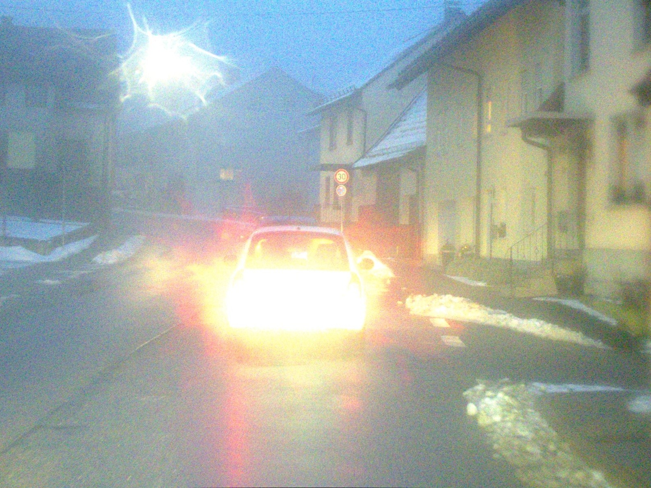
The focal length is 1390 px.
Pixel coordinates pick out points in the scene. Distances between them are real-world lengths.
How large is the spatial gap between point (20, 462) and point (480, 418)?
148 inches

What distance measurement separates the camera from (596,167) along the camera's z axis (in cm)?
2832

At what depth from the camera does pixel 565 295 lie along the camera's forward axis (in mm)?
27220

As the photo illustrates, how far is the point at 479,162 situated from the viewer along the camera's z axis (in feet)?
129

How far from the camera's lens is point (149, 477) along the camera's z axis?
26.9 feet

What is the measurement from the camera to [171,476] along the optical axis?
830 cm

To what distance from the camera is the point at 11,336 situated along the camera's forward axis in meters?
17.0

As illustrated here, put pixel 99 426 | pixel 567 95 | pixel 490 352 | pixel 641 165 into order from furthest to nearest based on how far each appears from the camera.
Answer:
1. pixel 567 95
2. pixel 641 165
3. pixel 490 352
4. pixel 99 426

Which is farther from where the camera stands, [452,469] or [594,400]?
[594,400]

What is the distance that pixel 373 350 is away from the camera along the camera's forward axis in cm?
1516

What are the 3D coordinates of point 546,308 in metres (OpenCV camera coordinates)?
(3.78, 1.11, 23.94)

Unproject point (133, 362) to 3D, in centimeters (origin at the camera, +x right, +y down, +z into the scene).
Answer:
(-196, 121, 1421)

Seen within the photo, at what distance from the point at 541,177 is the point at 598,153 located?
5.03 metres

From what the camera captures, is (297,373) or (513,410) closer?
(513,410)

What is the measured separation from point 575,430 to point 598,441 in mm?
425

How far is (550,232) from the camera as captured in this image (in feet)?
102

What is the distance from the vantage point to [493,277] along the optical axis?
31427 mm

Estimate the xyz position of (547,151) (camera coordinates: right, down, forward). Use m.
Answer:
(5.01, -2.09, 31.58)

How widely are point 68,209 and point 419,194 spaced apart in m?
16.0

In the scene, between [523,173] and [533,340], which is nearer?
[533,340]

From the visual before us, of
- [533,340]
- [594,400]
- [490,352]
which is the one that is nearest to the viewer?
[594,400]

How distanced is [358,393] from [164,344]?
462 centimetres

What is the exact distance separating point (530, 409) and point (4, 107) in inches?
2243
